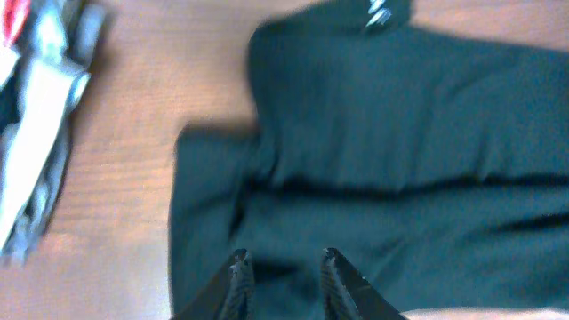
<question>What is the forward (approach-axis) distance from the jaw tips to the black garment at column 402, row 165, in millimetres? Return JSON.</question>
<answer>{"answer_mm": 211}</answer>
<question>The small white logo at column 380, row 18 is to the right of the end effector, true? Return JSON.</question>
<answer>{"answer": true}</answer>
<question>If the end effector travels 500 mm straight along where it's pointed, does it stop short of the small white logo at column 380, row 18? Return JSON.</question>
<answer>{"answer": false}</answer>
